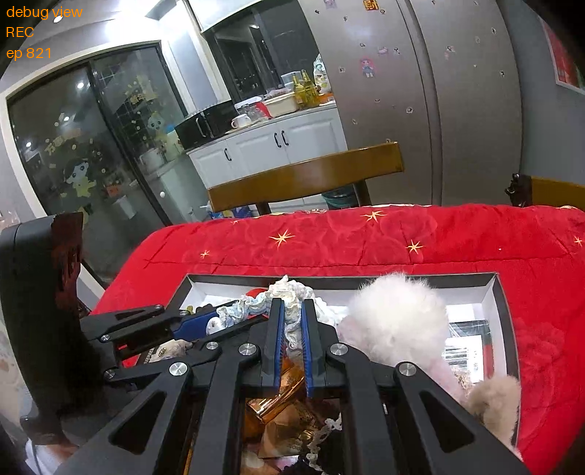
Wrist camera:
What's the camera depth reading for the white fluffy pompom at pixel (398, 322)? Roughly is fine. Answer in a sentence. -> Looking through the camera, the white fluffy pompom at pixel (398, 322) is about 9 cm away.
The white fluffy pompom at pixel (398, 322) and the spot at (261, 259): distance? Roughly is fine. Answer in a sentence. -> Taking depth into account, the white fluffy pompom at pixel (398, 322) and the spot at (261, 259) are 22 cm apart.
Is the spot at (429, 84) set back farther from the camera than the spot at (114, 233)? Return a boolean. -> false
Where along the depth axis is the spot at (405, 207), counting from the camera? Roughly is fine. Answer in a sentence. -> The distance from the camera to the spot at (405, 207) comes out to 27 cm.
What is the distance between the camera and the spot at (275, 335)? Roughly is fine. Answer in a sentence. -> The distance from the camera to the spot at (275, 335) is 9 cm.
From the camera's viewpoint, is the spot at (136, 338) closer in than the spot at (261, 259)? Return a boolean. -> true
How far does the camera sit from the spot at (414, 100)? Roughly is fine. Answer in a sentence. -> Seen from the camera, the spot at (414, 100) lies at a depth of 66 cm.
